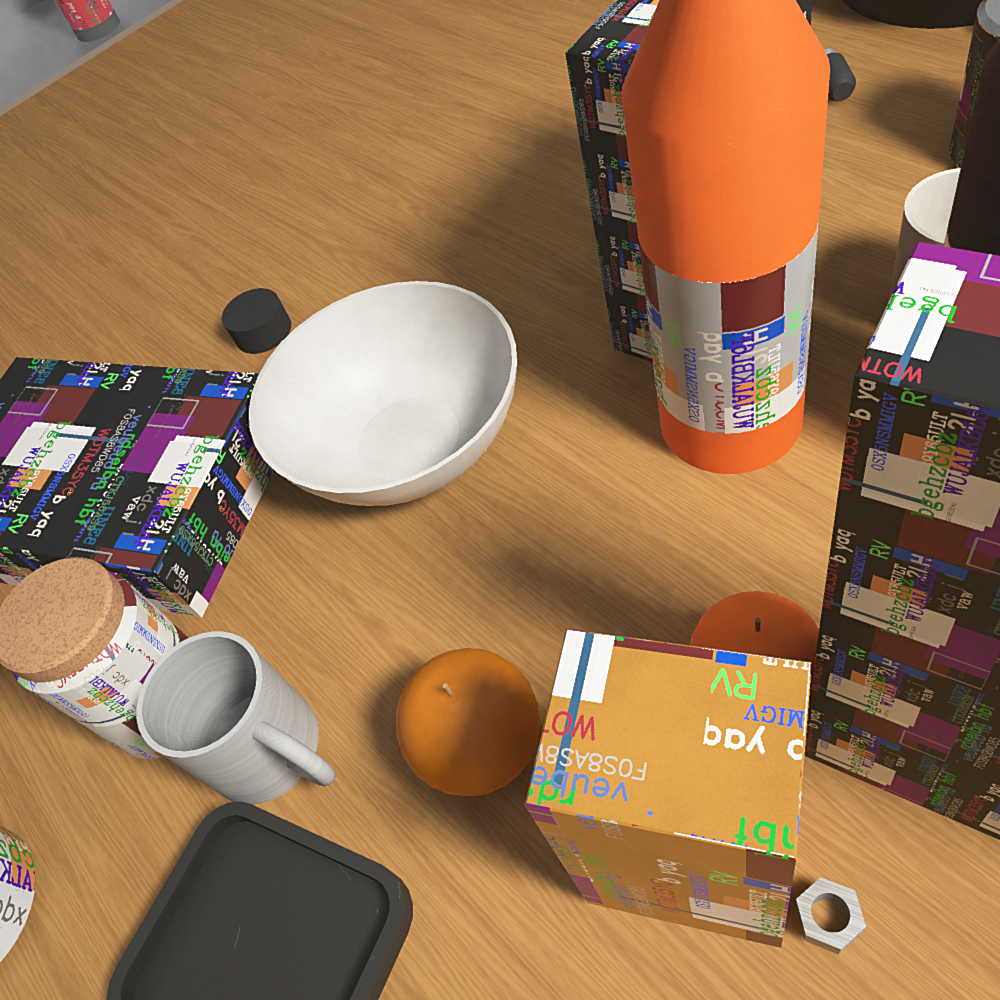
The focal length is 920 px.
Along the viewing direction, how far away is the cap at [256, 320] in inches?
27.7
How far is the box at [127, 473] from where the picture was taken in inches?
23.2
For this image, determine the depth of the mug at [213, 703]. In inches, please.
20.6
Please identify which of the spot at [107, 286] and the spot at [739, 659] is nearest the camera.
spot at [739, 659]
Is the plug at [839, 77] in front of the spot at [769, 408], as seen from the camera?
no
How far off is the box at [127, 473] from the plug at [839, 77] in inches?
24.1
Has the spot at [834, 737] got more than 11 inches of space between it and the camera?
yes
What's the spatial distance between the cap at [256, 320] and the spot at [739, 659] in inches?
19.8
